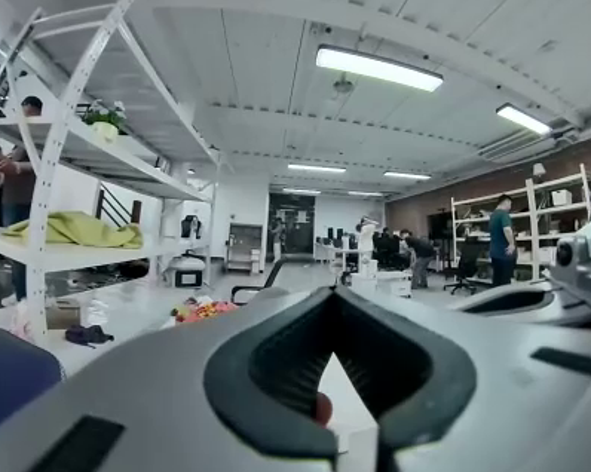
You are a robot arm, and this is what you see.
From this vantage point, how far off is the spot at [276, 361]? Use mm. 77 mm.
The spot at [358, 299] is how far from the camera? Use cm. It's about 9.7 cm away.
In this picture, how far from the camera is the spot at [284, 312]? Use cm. The depth is 9.1 cm.
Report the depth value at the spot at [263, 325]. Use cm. Approximately 8.1 cm.
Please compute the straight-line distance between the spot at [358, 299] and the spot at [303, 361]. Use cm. 3.5 cm or so.
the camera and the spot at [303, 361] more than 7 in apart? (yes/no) No
